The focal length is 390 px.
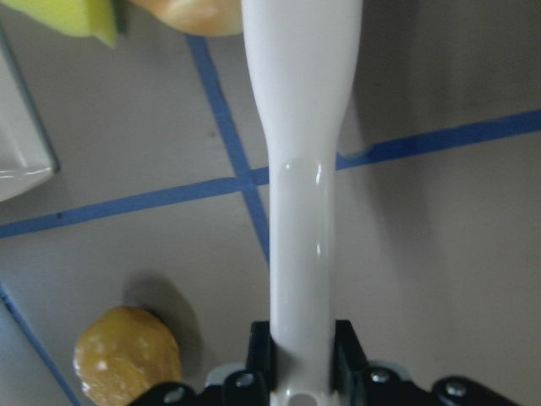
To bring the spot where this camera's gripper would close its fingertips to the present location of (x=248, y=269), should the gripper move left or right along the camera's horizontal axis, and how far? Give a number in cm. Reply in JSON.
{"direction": "left", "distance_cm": 2.8}

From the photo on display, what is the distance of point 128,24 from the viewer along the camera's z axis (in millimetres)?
197

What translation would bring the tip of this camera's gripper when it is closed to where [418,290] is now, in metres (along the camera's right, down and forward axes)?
(0.071, -0.008, 0.066)

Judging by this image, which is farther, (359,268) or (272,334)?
(359,268)

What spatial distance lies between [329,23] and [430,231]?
0.13 metres

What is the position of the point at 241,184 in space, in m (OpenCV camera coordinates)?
(-0.019, -0.009, 0.222)

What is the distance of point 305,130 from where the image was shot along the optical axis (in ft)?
0.44

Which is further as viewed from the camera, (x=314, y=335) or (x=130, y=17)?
(x=130, y=17)

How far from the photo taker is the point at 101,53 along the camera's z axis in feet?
0.68

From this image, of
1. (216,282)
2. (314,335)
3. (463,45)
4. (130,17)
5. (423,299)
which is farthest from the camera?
(216,282)

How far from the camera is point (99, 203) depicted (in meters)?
0.25

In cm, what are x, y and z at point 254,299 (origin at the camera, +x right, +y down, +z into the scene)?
(-1.4, 6.6, 25.8)

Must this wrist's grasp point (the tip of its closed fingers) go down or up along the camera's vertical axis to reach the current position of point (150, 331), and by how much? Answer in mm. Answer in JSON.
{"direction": "down", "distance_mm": 27}

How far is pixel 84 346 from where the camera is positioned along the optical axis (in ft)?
0.82

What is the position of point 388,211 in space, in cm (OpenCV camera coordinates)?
(6.0, 0.6, 20.8)

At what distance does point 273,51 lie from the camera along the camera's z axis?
0.13 metres

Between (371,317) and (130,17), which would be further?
(371,317)

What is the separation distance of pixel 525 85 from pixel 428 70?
0.134ft

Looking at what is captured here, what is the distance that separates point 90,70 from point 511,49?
20.7cm

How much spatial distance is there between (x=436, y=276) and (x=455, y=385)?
0.394ft

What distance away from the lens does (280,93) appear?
0.13m

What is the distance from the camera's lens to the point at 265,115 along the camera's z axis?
13.8 centimetres

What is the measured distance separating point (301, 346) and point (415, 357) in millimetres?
142

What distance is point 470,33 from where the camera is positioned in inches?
6.47

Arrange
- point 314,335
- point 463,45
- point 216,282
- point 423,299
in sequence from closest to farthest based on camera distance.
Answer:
point 314,335
point 463,45
point 423,299
point 216,282

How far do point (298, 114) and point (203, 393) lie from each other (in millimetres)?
92

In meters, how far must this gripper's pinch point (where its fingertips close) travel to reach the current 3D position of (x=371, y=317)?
0.10
